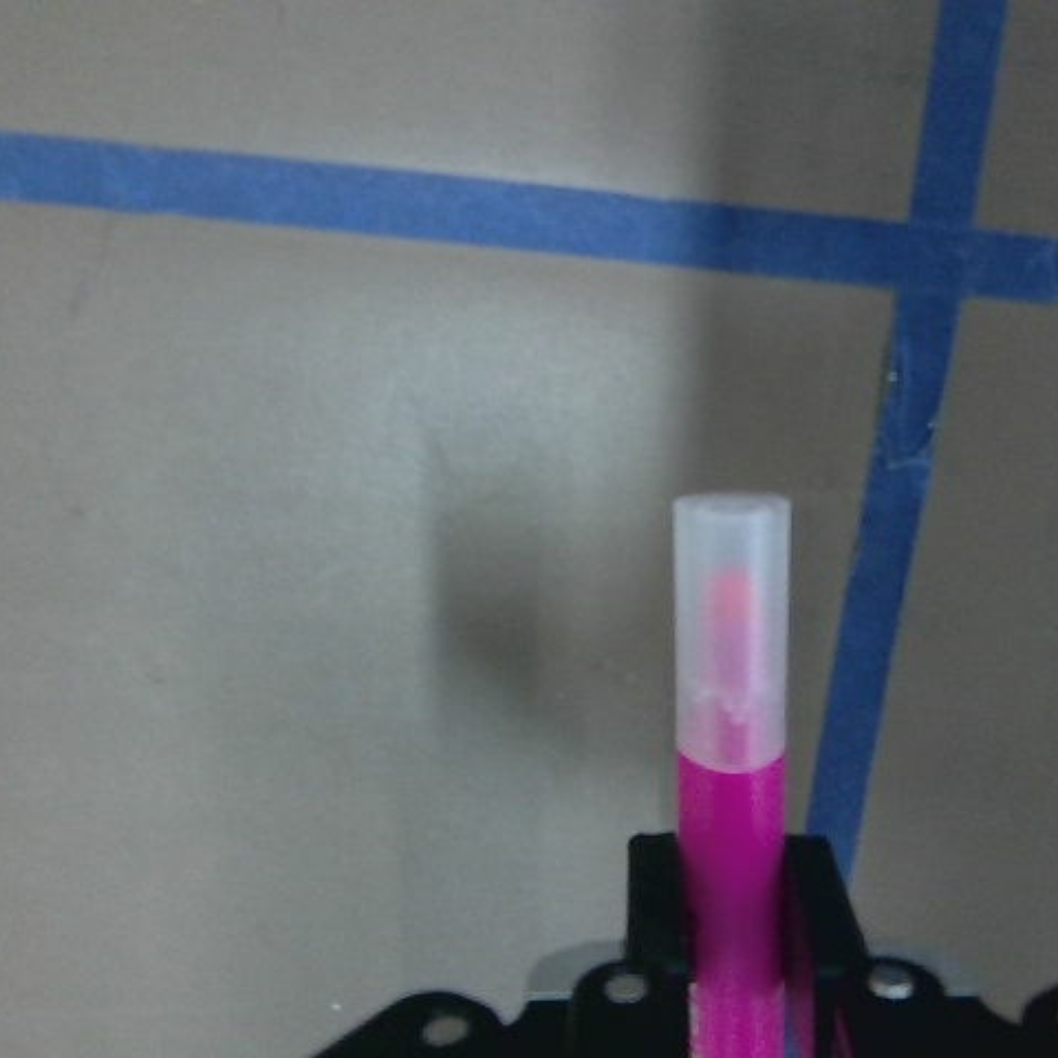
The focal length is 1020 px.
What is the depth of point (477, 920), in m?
0.19
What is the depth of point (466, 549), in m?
0.17
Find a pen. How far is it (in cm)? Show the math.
Position in the image: (728, 534)
Endpoints: (679, 775), (783, 775)
Size in the image = 783 − 679 = 104 px
Physical size ≈ 1.5 cm
Distance = focal length × physical size ÷ size in the image = 1020 × 1.5 ÷ 104 = 14.7 cm
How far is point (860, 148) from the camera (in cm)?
15.5
